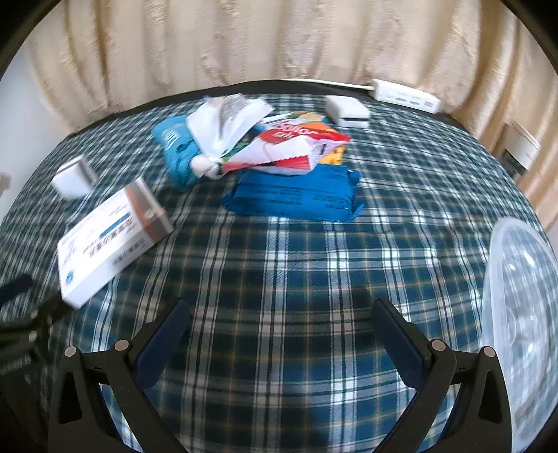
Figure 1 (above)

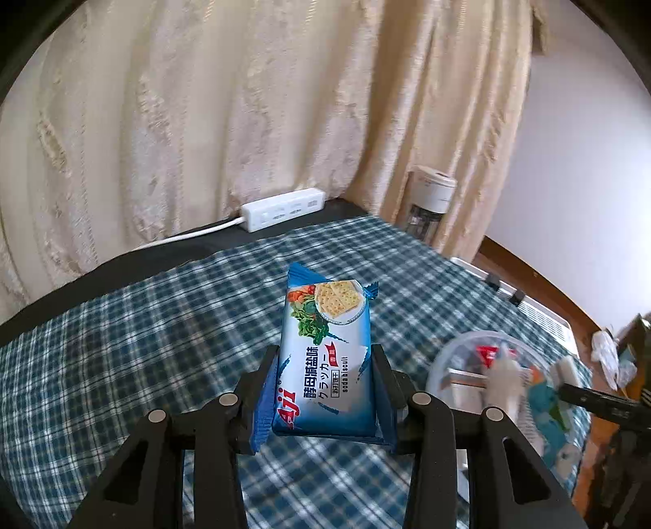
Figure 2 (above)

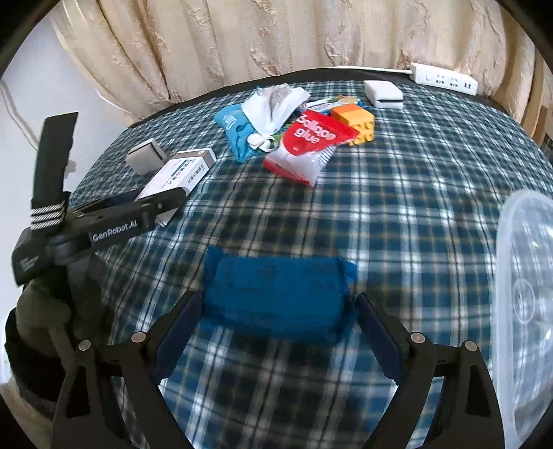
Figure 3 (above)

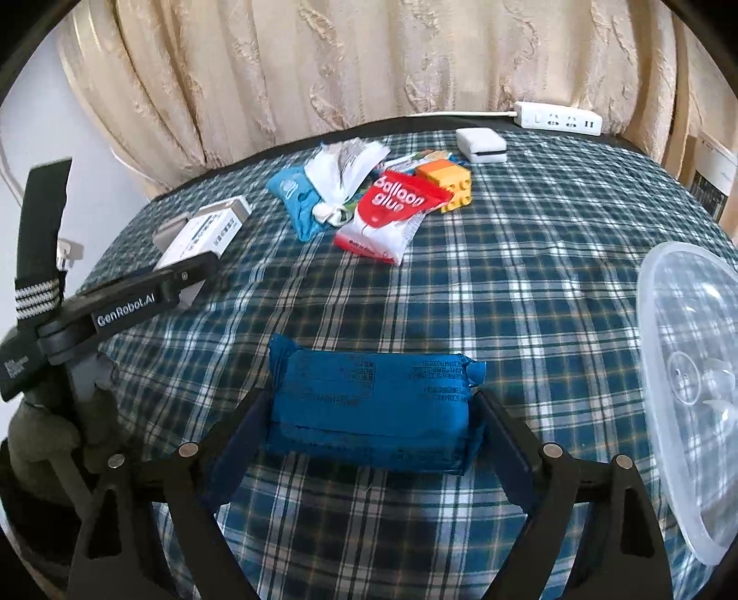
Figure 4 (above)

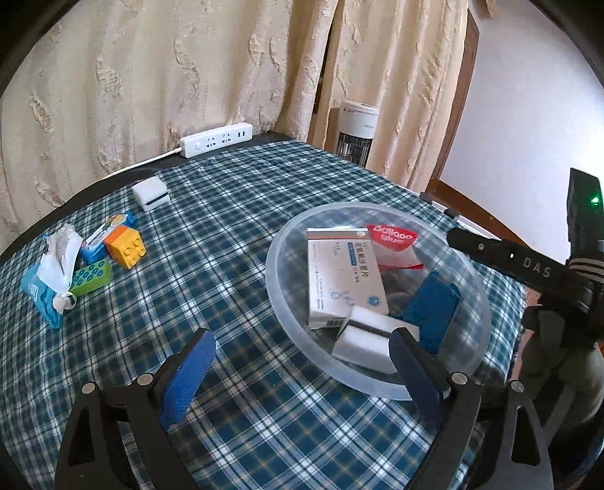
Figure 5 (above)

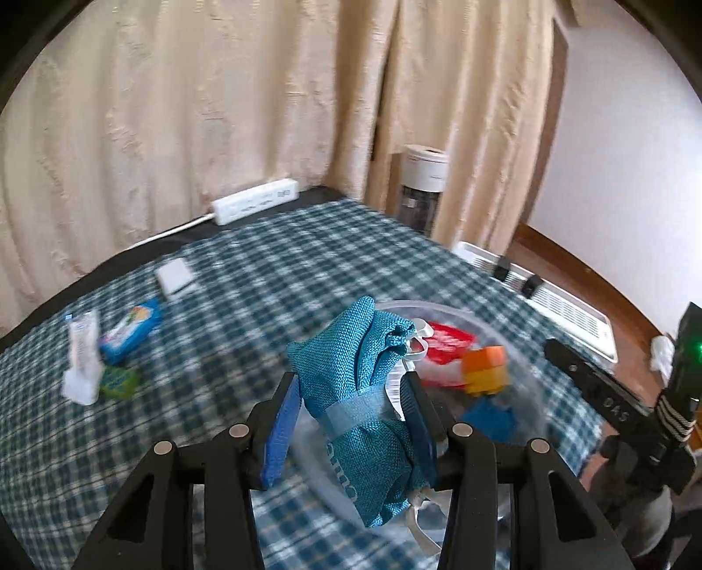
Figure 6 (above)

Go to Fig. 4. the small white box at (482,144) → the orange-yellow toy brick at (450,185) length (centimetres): 11.6
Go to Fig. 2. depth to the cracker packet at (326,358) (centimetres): 11.1
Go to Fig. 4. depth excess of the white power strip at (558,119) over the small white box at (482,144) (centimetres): 6.7
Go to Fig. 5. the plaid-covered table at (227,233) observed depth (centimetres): 25.9
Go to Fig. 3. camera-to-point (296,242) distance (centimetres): 15.3
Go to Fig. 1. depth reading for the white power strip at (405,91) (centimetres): 32.8
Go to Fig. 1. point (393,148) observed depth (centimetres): 22.3
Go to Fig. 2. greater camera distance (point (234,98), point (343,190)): point (343,190)
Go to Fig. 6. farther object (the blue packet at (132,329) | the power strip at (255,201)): power strip
